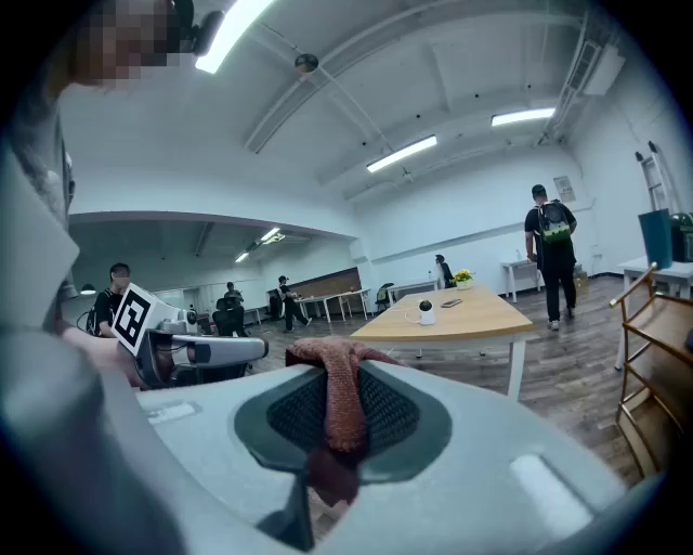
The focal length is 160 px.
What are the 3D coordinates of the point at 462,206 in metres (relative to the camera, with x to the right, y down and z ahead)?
(2.456, -1.542, 2.926)

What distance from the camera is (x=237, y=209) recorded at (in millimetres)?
1786

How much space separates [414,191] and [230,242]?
5811 mm

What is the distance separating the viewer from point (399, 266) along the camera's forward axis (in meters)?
4.020

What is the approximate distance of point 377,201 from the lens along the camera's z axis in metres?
3.963

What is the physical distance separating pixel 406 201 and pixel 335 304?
11.652 feet

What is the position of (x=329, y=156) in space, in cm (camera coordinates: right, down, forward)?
(-36.6, -234.0, 270.7)

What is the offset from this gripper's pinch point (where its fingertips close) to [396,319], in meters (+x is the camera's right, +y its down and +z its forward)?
(0.300, 0.198, 0.849)

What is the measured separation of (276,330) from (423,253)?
461.0cm

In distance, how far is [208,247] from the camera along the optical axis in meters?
4.608

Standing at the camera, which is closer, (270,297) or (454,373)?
(454,373)

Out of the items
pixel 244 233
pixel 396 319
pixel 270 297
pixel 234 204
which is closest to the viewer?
pixel 396 319

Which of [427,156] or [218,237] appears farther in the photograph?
[218,237]

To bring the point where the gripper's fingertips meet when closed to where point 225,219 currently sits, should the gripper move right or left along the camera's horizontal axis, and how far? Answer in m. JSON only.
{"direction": "left", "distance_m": 1.576}

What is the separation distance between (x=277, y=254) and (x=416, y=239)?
16.246ft

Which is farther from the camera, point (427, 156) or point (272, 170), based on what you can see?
point (427, 156)

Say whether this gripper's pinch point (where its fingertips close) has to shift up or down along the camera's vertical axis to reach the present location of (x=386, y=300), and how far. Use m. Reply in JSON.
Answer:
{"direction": "down", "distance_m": 0.491}

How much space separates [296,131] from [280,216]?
138.8 cm

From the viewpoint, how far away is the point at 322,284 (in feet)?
17.255

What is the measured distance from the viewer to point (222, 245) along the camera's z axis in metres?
4.840

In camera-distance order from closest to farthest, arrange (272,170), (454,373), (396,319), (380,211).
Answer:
(396,319) < (454,373) < (272,170) < (380,211)

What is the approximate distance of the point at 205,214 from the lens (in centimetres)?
145.7

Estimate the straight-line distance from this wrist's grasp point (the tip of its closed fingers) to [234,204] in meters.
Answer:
2.425

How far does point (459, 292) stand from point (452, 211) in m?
2.737

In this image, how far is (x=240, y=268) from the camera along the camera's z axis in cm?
531.3

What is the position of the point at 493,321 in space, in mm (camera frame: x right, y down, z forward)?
(591, 177, 527)

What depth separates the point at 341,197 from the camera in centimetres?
383.9
